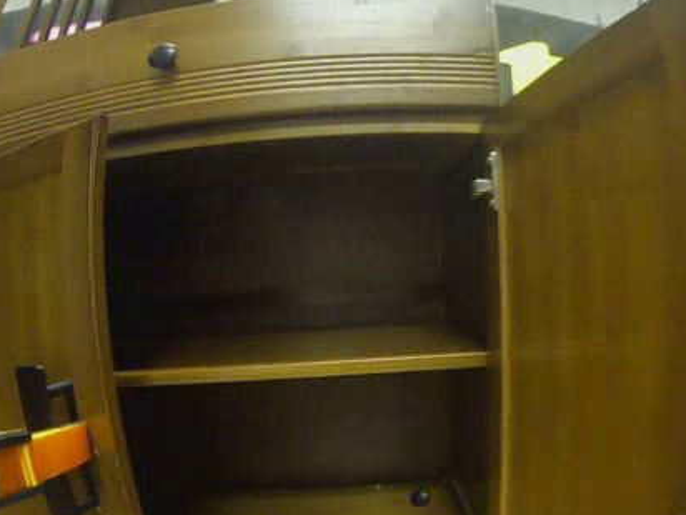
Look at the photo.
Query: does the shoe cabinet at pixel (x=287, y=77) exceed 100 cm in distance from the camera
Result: no
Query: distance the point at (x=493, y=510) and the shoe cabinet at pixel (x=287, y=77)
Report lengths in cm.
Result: The straight-line distance between the point at (x=493, y=510) and the shoe cabinet at pixel (x=287, y=77) is 46.2 cm.
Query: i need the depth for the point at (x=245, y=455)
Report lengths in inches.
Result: The distance from the camera to the point at (x=245, y=455) is 29.8 in.
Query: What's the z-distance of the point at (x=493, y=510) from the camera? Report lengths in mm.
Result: The distance from the camera to the point at (x=493, y=510) is 409 mm.
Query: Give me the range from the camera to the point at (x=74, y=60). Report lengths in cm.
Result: From the viewpoint of this photo, the point at (x=74, y=60) is 44.3 cm away.
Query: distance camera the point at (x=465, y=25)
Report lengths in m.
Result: The point at (x=465, y=25) lies at roughly 0.429 m from the camera.
